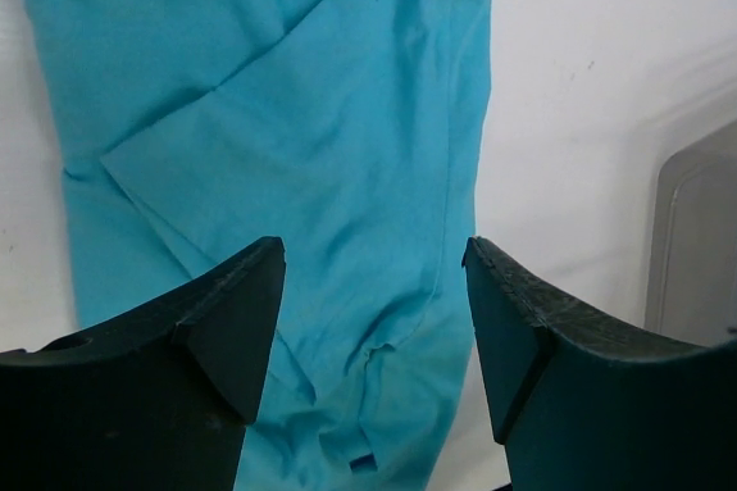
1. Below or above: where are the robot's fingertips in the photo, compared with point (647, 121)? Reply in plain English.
The robot's fingertips appear below point (647, 121) in the photo.
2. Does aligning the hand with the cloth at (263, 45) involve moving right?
Nope
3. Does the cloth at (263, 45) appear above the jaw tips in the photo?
Yep.
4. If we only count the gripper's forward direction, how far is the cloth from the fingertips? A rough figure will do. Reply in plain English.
Approximately 9 centimetres.
